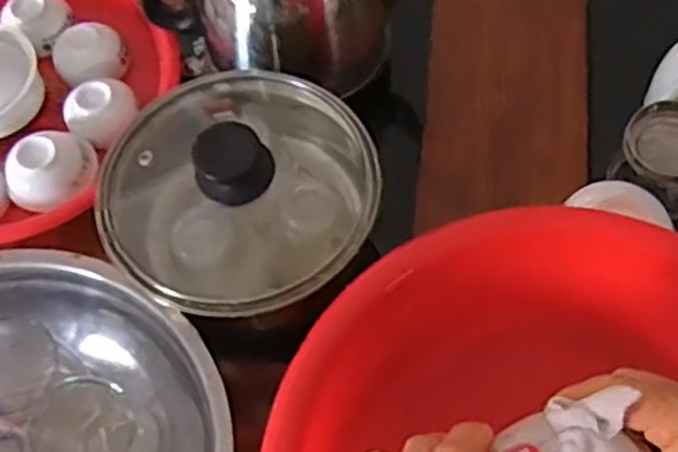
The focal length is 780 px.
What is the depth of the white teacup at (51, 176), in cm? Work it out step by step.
Edge pixels: (3, 171), (97, 171)
Actual span ≈ 6.4 cm
Span in pixels = 97 − 3 = 94 px
Depth = focal length × actual span / span in pixels = 780 × 6.4 / 94 = 53.1 cm
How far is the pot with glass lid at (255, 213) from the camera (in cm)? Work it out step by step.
Edge pixels: (335, 95), (158, 301)
Actual span ≈ 16.8 cm
Span in pixels = √((335 − 158)² + (301 − 95)²) = 272 px
Depth = focal length × actual span / span in pixels = 780 × 16.8 / 272 = 48.2 cm
